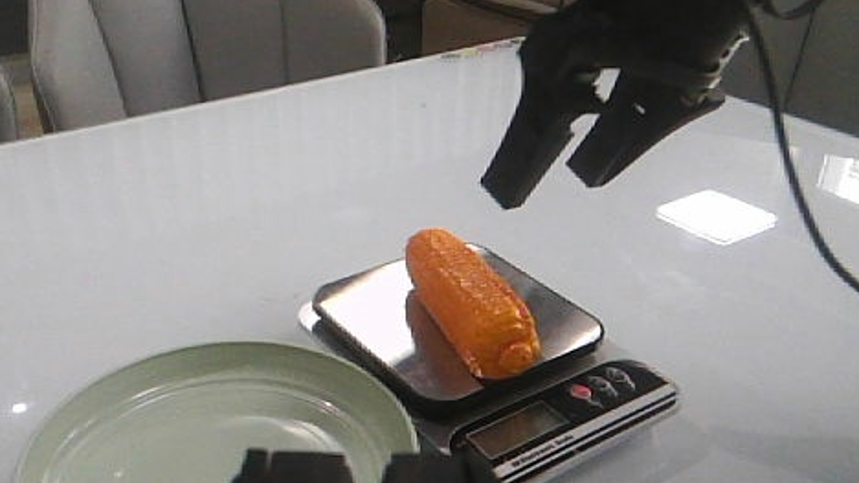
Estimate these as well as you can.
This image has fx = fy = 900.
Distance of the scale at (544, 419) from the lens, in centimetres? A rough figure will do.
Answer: Roughly 48 cm
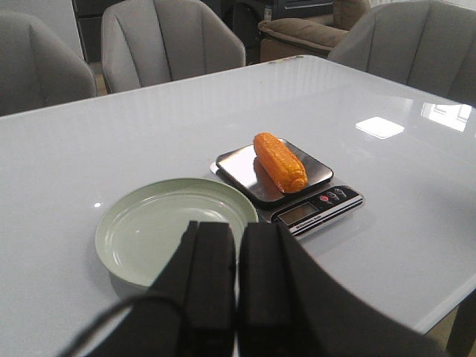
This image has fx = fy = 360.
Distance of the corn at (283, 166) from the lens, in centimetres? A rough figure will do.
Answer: Roughly 48 cm
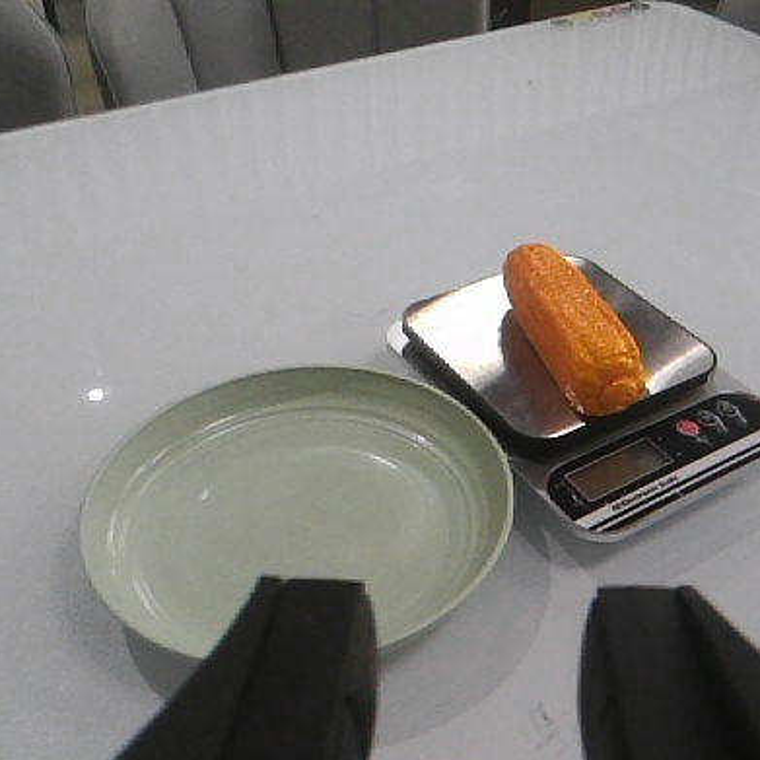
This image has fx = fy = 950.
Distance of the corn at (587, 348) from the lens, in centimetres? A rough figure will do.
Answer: Roughly 46 cm
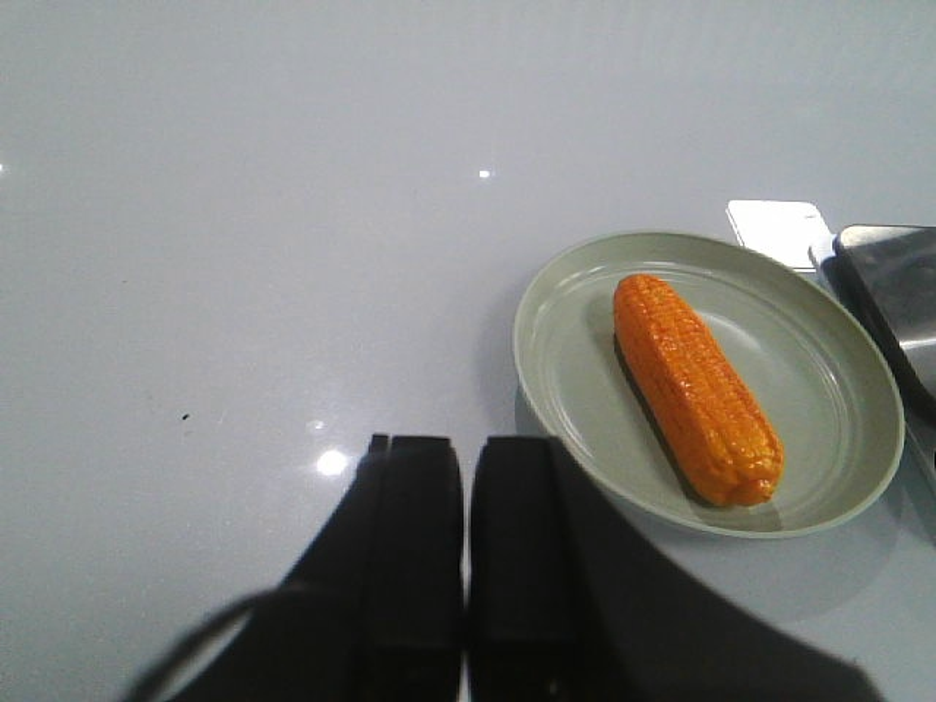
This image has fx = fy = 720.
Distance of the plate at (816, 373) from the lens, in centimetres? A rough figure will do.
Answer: Roughly 39 cm
